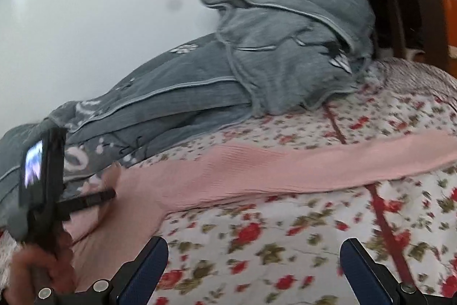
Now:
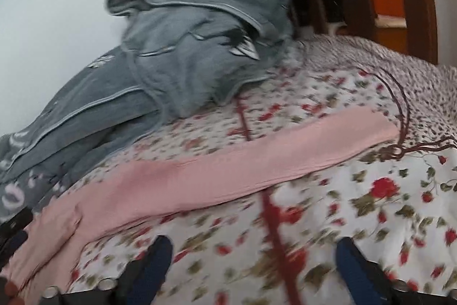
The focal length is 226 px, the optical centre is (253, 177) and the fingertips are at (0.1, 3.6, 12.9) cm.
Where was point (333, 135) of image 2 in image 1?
[419, 149]
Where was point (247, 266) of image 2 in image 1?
[363, 241]
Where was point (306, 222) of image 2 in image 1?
[407, 211]
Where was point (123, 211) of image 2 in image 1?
[219, 188]
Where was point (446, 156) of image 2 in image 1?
out of view
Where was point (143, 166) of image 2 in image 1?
[238, 151]
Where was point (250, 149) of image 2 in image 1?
[350, 151]
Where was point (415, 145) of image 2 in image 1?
out of view
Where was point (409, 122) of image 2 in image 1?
out of view
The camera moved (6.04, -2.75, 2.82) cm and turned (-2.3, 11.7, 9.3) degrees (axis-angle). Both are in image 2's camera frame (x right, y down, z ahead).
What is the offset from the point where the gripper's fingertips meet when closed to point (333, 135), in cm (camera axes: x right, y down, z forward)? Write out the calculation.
In image 1: (419, 149)
Lens distortion: too large to triangulate
Depth by eye ≈ 21.7 cm
Right of the camera ≈ 8.2 cm
Down from the camera ≈ -4.3 cm
Offset = (right, down, depth) - fingertips = (8.2, -4.3, 21.7) - (0.1, 3.6, 12.9) = (8.1, -7.9, 8.8) cm
Between the fingers? no
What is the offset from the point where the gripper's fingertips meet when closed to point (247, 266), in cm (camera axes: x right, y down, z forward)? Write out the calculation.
In image 1: (363, 241)
Lens distortion: too large to triangulate
Depth by eye ≈ 13.8 cm
Right of the camera ≈ -0.4 cm
Down from the camera ≈ 5.7 cm
Offset = (right, down, depth) - fingertips = (-0.4, 5.7, 13.8) - (0.1, 3.6, 12.9) = (-0.5, 2.1, 0.9) cm
Between the fingers? no
